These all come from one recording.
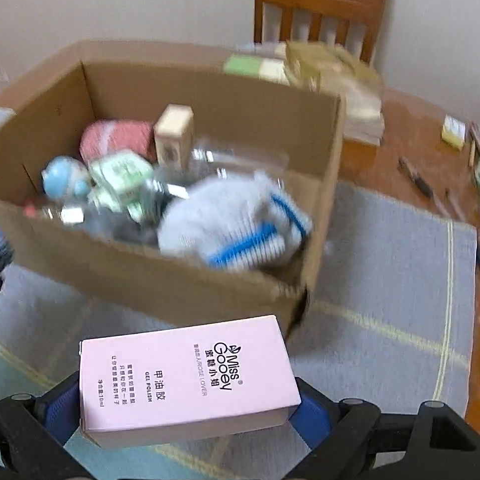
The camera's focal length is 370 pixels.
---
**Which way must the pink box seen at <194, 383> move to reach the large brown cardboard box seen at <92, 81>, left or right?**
Left.

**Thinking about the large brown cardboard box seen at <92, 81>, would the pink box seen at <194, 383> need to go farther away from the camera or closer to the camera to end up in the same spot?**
Farther.

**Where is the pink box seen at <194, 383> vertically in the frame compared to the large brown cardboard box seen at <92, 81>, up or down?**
Down.

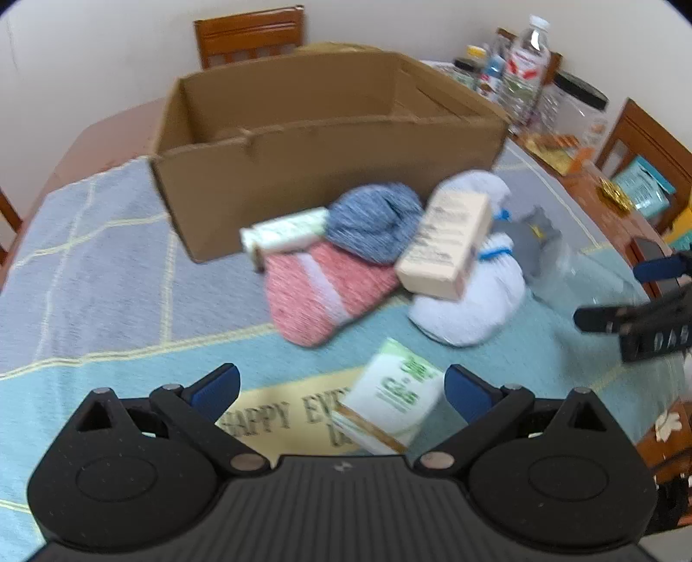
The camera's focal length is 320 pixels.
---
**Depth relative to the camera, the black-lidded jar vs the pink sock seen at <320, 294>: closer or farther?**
Farther.

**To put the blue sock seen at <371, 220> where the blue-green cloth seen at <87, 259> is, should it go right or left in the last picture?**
Left.

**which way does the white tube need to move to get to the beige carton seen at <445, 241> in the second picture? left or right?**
Right.

